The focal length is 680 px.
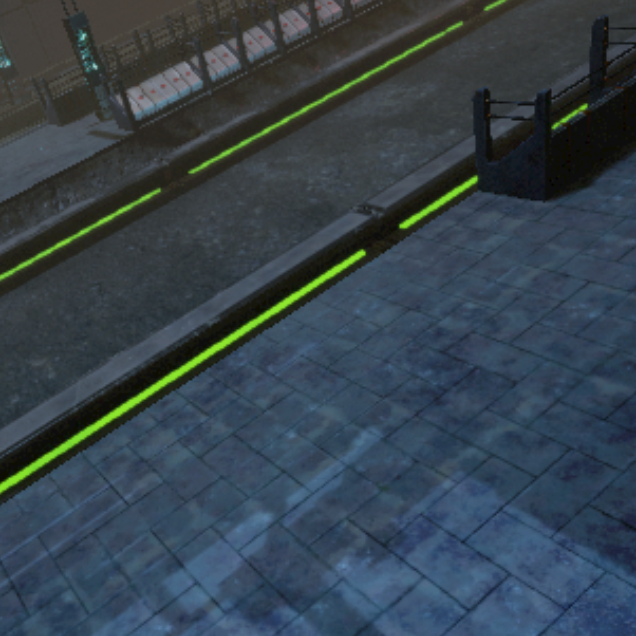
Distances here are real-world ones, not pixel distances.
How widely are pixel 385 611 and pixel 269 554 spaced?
107 centimetres

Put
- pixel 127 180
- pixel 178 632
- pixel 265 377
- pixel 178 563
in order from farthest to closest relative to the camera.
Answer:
pixel 127 180
pixel 265 377
pixel 178 563
pixel 178 632

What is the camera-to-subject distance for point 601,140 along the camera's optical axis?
952 centimetres

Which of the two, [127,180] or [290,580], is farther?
[127,180]

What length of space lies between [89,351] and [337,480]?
642 cm

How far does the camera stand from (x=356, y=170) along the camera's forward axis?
14403mm

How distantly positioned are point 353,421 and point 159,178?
35.7 feet

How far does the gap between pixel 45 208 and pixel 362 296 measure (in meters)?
10.3

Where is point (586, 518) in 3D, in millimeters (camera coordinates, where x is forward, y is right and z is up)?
(5030, 1895, -1480)

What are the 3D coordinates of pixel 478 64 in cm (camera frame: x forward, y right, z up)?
(1790, 359, 579)

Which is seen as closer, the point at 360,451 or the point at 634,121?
the point at 360,451

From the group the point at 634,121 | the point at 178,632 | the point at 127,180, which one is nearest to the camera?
the point at 178,632

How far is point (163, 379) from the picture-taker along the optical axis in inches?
362

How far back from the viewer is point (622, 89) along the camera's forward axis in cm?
948

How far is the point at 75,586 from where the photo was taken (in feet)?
17.4

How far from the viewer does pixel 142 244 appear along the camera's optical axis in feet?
45.8

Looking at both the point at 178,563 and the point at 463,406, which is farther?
the point at 463,406

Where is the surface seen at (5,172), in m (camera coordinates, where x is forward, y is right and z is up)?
(17.11, -8.08, 3.67)

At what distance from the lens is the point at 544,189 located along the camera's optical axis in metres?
9.04

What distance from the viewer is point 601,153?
9.56 m

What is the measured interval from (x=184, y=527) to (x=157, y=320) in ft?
19.6

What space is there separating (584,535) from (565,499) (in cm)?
35

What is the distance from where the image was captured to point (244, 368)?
24.6ft
